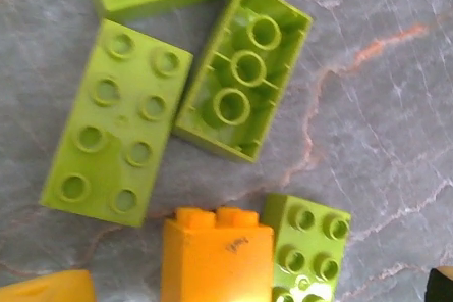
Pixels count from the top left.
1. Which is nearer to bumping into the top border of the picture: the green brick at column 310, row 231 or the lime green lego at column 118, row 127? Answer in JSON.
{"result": "the lime green lego"}
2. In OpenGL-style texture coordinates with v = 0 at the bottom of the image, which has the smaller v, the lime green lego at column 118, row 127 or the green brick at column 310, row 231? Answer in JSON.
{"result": "the green brick"}
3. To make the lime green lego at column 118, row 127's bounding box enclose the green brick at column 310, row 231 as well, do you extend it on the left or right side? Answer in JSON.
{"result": "right"}
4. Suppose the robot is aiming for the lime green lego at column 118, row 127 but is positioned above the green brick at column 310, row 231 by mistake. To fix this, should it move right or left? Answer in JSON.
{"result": "left"}
